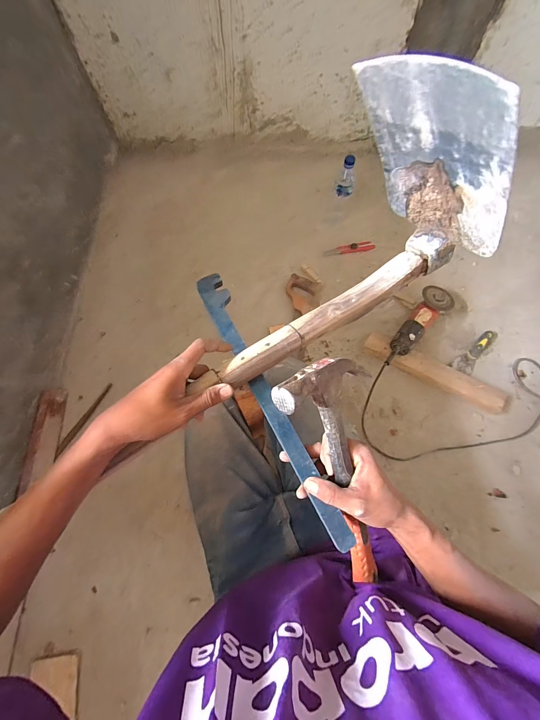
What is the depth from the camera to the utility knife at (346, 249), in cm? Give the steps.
Opposite edges: (323, 254), (375, 246)
Real size parallel to the image plane ~ 18.8 cm
Size in the image = sqrt((375 - 323)**2 + (254 - 246)**2) = 53 px
Focal length ~ 300 px
Depth = focal length * real size / size in the image = 300 * 18.8 / 53 = 106.4 cm
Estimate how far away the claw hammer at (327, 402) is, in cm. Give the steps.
Opposite edges: (332, 358), (355, 582)
Real size parallel to the image plane ~ 26.7 cm
Size in the image = sqrt((355 - 332)**2 + (582 - 358)**2) = 225 px
Depth = focal length * real size / size in the image = 300 * 26.7 / 225 = 35.6 cm
